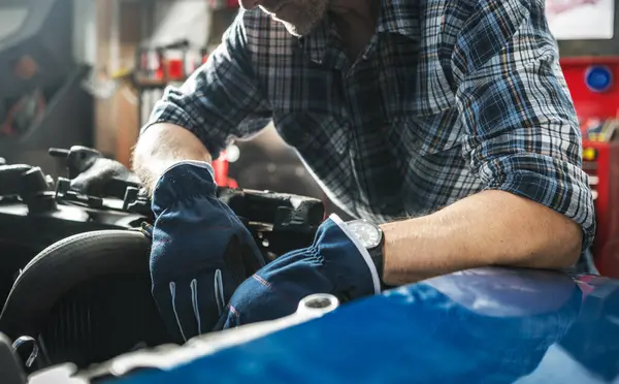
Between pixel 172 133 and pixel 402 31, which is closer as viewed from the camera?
pixel 402 31

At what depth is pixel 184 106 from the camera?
1349 mm

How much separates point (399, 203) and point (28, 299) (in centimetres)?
76

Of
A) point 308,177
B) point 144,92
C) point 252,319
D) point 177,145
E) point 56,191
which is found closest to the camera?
point 252,319

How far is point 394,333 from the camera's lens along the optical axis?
47 cm

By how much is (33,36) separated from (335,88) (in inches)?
166

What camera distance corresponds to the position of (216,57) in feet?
4.57

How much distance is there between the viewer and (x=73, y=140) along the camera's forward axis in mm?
5062

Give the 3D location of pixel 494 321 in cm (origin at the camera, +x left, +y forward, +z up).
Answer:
(-15, 51, -11)

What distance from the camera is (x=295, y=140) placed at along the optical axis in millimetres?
1351

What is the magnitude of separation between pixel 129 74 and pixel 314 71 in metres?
3.83

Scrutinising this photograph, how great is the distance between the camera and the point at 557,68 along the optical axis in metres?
0.95

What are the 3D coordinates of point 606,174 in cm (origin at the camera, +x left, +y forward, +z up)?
(-118, 247, 7)

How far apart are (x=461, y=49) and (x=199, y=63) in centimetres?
361

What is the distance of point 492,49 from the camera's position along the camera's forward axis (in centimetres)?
91

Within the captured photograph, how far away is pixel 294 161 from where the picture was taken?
3.76 meters

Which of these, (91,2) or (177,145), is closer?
(177,145)

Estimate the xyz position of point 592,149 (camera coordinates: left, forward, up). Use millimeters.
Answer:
(-1153, 2523, 174)

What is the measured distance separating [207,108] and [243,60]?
131 millimetres

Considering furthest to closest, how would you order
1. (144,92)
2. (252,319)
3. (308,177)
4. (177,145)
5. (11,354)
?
(144,92), (308,177), (177,145), (252,319), (11,354)

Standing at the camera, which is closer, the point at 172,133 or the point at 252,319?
the point at 252,319

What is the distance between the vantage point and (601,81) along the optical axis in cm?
284

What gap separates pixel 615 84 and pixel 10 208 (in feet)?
8.82
